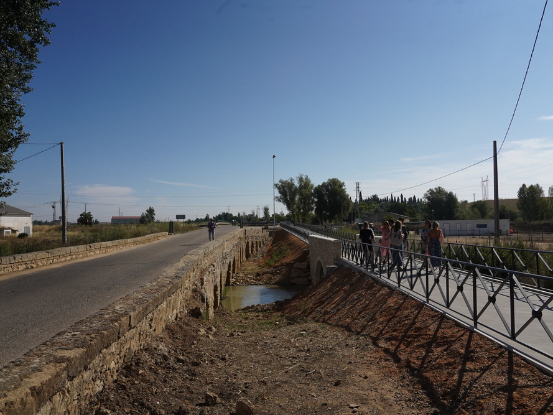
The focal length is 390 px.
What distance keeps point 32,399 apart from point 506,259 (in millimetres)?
10553

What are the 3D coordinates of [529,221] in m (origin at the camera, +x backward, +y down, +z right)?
(-64.20, 2.30, 40.78)

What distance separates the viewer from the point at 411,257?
8590 millimetres

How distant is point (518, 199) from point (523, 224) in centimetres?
1959

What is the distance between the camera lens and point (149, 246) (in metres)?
18.9

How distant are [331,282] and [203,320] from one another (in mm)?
5521

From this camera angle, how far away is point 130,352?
4.75 metres

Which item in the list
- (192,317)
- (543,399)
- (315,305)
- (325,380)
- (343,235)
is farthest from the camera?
(343,235)

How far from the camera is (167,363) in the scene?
5.27 meters

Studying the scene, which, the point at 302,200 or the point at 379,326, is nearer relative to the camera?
the point at 379,326

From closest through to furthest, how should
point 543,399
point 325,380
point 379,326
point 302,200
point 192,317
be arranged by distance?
point 543,399 → point 325,380 → point 379,326 → point 192,317 → point 302,200

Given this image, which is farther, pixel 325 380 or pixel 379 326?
pixel 379 326

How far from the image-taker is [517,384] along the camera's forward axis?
3.94 m

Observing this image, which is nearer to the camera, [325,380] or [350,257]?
[325,380]

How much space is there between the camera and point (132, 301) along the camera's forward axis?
547 cm

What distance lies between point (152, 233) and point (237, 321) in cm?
1806

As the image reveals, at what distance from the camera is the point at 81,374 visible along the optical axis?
11.4 ft

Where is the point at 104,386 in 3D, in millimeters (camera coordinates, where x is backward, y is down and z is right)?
(-3884, 1779, -1712)

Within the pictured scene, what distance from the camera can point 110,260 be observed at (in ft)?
41.4

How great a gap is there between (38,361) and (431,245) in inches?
376

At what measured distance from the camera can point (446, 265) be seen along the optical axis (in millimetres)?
6733

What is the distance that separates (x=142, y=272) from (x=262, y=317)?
3.96 metres

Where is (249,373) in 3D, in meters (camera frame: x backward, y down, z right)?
(-5.90, 2.49, -0.41)
